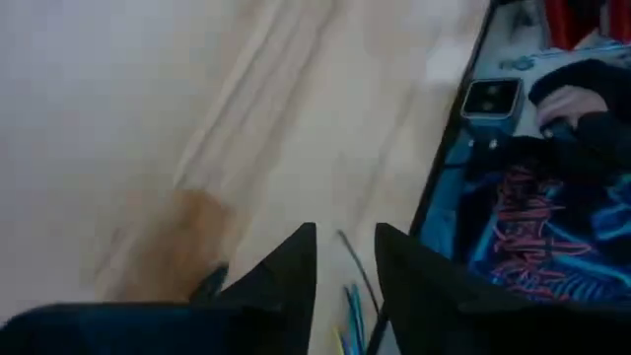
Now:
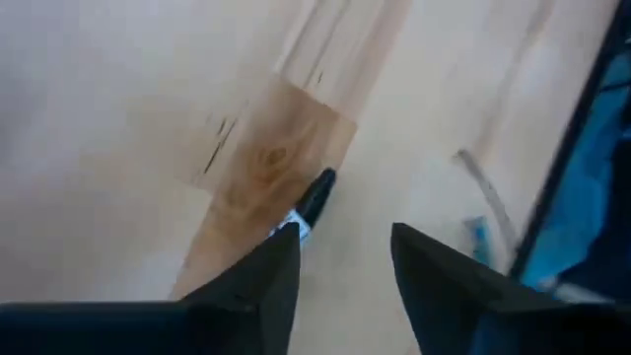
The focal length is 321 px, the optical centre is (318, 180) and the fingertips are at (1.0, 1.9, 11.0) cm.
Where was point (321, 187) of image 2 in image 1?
[214, 281]
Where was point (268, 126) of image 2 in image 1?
[164, 228]
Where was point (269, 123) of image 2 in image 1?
[165, 225]
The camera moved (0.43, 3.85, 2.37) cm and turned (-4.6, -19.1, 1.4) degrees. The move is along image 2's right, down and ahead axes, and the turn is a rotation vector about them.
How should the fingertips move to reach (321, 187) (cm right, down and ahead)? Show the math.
In image 1: (214, 281)
Lens distortion: small
With the camera's turn undone = (214, 281) rotated by (4.6, 19.1, -1.4) degrees = (327, 250)
Disparity in y = 250 - 187 = 63 px
Pixels from centre = 250 - 180 = 70 px
Depth = (focal length · move down - pixels from centre · move ahead) / disparity = (321 · 3.85 - 70 · 2.37) / 63 = (1235.85 - 165.9) / 63 = 1069.95 / 63 = 17.0 cm
Right of the camera = (x - centre x) · depth / focal length = (321 - 318) · 17.0 / 321 = 0.2 cm
Down from the camera = (y - centre y) · depth / focal length = (187 - 180) · 17.0 / 321 = 0.4 cm
From the fingertips = (right, down, depth) - fingertips = (0.2, 0.4, 17.0) - (1.0, 1.9, 11.0) = (-0.8, -1.5, 6.0) cm
Would the fingertips close on that exact spot? no
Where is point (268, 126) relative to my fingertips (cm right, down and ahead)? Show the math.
In image 1: (164, 228)
Lens distortion: small
With the camera's turn undone = (164, 228) rotated by (4.6, 19.1, -1.4) degrees = (283, 201)
Disparity in y = 201 - 126 = 75 px
Pixels from centre = 201 - 180 = 21 px
Depth = (focal length · move down - pixels from centre · move ahead) / disparity = (321 · 3.85 - 21 · 2.37) / 75 = (1235.85 - 49.77) / 75 = 1186.08 / 75 = 15.8 cm
Right of the camera = (x - centre x) · depth / focal length = (268 - 318) · 15.8 / 321 = -2.5 cm
Down from the camera = (y - centre y) · depth / focal length = (126 - 180) · 15.8 / 321 = -2.7 cm
From the fingertips = (right, down, depth) - fingertips = (-2.5, -2.7, 15.8) - (1.0, 1.9, 11.0) = (-3.5, -4.6, 4.8) cm
Would the fingertips close on that exact spot? no
